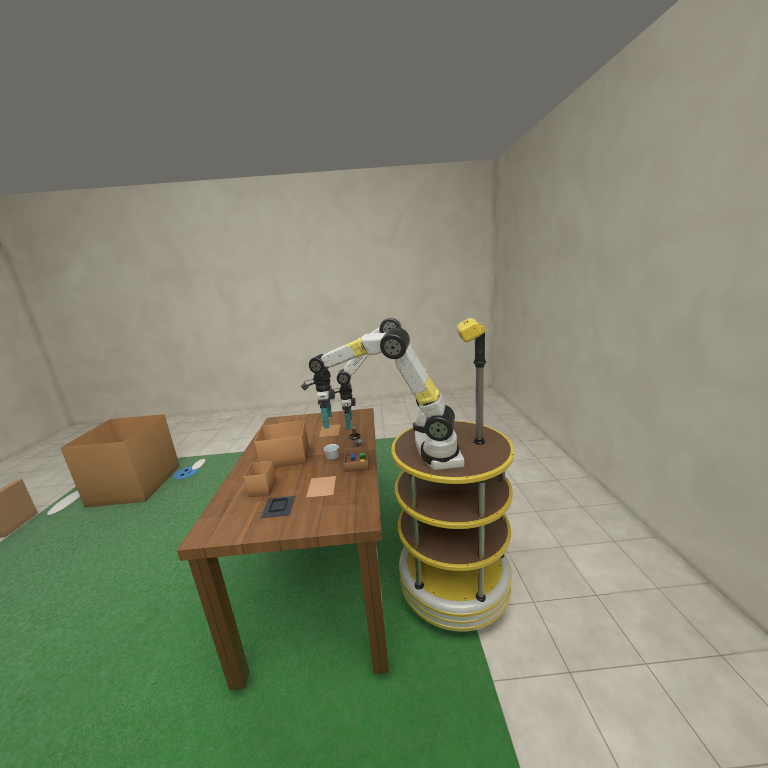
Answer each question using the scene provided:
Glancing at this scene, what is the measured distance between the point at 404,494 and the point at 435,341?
10.949 ft

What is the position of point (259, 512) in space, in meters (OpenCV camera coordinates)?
(-0.523, 0.540, 1.454)

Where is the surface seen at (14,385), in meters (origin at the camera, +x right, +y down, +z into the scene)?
(-4.432, 0.018, 4.148)

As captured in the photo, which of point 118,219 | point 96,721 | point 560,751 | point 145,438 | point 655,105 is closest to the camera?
point 560,751

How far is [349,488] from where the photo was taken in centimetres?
156.7

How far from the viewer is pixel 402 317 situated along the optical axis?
4658mm

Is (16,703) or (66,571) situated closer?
(16,703)

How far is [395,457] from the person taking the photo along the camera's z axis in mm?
1609

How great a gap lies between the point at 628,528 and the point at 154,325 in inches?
212.79

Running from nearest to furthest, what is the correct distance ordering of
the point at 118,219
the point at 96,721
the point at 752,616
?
the point at 96,721 < the point at 752,616 < the point at 118,219

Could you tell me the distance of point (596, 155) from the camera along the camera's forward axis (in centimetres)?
243.1

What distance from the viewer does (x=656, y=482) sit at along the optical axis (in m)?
2.157

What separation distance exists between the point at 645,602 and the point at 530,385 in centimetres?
230.4

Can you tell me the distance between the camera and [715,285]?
5.524 feet

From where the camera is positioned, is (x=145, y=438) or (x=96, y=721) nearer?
(x=96, y=721)

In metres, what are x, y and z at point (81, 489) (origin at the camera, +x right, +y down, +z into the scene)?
(-2.536, 0.884, 2.899)

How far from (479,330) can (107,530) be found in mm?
3092

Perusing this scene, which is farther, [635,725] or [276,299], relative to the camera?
[276,299]

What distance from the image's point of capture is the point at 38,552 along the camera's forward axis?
2.472 m

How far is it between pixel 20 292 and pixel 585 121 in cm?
631.4

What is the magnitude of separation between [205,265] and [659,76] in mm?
4473

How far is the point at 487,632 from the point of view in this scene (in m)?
1.699

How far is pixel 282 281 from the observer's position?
443.9cm
